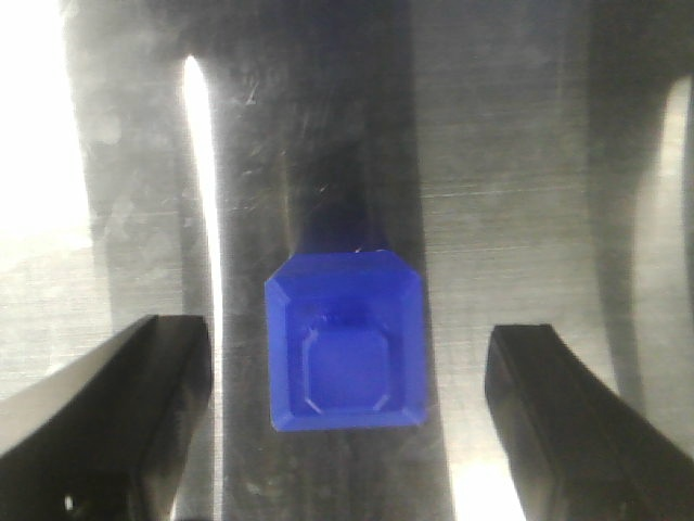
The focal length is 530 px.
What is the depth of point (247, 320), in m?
0.22
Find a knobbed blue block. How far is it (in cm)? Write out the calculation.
Pixel: (345, 312)
Edge pixels: (269, 344), (424, 336)
Size in the image = √((424 − 269)² + (344 − 336)²) = 155 px
Physical size ≈ 4.3 cm
Distance from the camera = focal length × physical size ÷ size in the image = 530 × 4.3 ÷ 155 = 14.7 cm
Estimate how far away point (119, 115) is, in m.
0.21
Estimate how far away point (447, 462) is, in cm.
22.0
